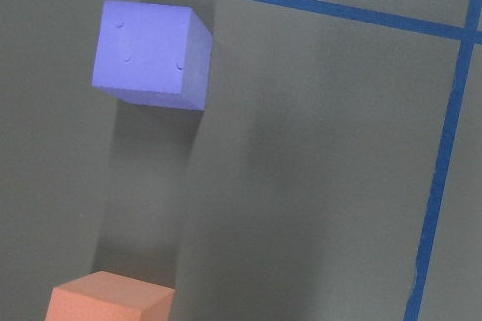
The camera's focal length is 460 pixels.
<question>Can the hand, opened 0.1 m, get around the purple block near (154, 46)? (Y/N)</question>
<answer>Y.</answer>
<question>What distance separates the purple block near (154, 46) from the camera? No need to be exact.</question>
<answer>Around 12 in.</answer>
